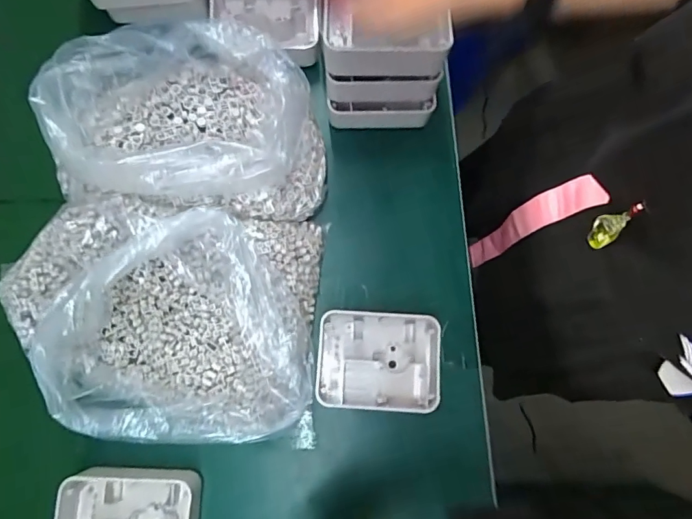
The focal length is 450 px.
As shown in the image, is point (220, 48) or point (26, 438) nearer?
point (220, 48)

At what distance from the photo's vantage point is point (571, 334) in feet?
1.347

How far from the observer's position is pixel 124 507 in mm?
455

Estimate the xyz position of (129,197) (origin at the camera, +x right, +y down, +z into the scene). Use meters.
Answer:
(-0.226, -0.065, 0.464)

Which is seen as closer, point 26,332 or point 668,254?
point 668,254

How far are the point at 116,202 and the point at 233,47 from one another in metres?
0.215

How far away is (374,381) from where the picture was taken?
497 millimetres

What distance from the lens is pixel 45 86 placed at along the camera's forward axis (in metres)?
0.449

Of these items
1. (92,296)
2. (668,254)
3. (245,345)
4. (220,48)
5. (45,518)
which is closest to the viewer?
(668,254)

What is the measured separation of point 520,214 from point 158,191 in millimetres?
378

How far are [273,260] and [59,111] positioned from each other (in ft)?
0.898

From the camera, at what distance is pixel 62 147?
0.427 meters

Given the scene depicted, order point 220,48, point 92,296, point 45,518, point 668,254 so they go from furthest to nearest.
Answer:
point 45,518, point 220,48, point 92,296, point 668,254

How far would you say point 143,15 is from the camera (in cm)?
52.6

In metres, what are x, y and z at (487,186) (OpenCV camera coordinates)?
(0.204, -0.106, 0.644)

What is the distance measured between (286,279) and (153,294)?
0.474ft

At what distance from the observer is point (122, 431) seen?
40.6 centimetres

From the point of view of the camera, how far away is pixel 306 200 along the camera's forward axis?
0.508 m

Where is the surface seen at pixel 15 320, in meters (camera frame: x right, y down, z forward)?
(-0.332, 0.062, 0.445)

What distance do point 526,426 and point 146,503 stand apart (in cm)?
44.4

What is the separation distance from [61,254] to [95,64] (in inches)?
8.14

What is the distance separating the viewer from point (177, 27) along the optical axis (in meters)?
0.500
